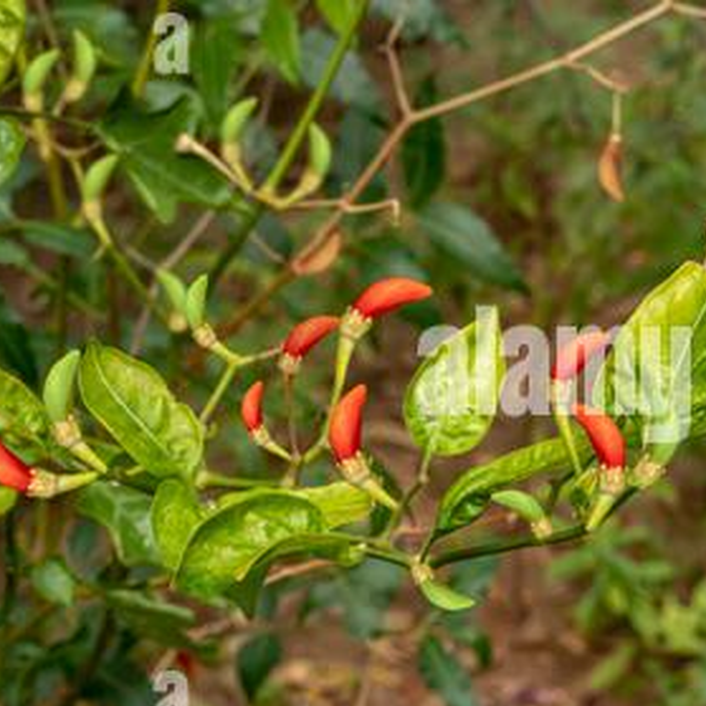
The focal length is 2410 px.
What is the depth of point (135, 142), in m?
0.80
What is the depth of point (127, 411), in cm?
61.5
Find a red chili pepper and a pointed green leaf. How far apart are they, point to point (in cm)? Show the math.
Red chili pepper: at (390, 297), depth ≈ 62.5 cm
Pointed green leaf: at (679, 340), depth ≈ 58.2 cm
Offset in the image plane ≈ 7.3 cm
Depth offset = 62.5 - 58.2 = 4.3 cm
Total distance = sqrt(offset in the image plane^2 + depth offset^2) = sqrt(7.3^2 + 4.3^2) = 8.5 cm
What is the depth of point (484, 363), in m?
0.60
